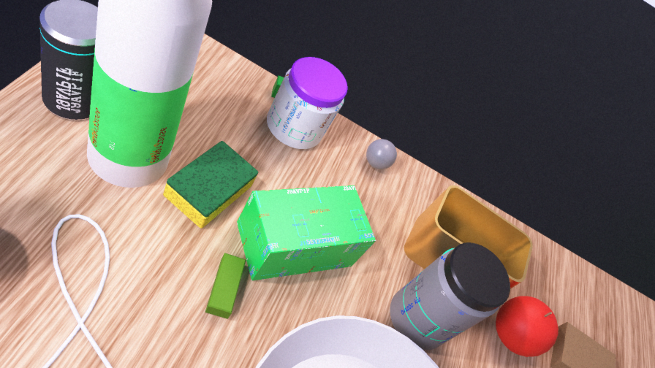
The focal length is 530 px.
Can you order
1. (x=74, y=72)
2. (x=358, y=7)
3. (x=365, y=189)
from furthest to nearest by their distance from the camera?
(x=358, y=7)
(x=365, y=189)
(x=74, y=72)

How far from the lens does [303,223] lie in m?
0.564

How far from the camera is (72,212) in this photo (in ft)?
1.786

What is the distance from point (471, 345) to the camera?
0.645 meters

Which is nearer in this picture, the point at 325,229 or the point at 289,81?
the point at 325,229

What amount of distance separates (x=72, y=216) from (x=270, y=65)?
1.647 metres

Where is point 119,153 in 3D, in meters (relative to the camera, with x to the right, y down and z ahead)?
(-0.211, -0.031, 0.537)

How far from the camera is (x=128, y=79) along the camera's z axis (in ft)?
1.500

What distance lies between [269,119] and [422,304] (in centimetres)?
31.3

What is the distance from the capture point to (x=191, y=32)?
43.6 cm

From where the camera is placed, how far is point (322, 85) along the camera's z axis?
0.653 metres

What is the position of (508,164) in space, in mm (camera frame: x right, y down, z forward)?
(801, -86, 2347)

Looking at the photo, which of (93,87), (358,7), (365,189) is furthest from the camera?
(358,7)

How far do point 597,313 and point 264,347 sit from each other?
0.503 m

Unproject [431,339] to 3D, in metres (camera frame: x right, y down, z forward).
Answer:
(0.115, 0.172, 0.583)

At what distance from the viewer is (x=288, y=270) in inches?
23.07

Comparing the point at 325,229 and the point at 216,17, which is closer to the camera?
the point at 325,229

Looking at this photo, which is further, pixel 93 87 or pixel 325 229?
pixel 325 229

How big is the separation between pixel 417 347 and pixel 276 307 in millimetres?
156

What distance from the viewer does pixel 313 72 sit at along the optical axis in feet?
2.166

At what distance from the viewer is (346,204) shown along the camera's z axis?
1.979 feet

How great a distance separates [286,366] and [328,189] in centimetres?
19.6

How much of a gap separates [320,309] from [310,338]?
0.192 ft
